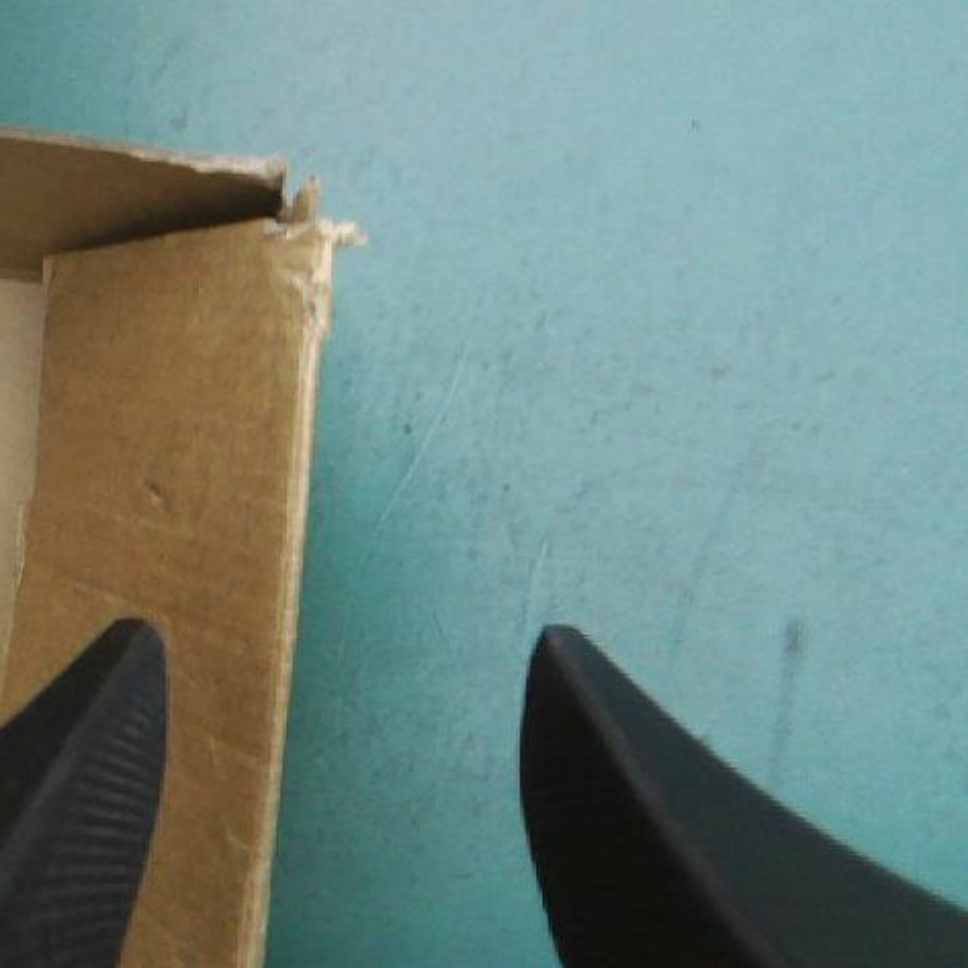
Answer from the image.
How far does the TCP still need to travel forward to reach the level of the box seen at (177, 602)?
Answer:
66 mm
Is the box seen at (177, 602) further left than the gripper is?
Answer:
Yep
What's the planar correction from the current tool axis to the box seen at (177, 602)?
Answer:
Left: 32 mm, then down: 26 mm
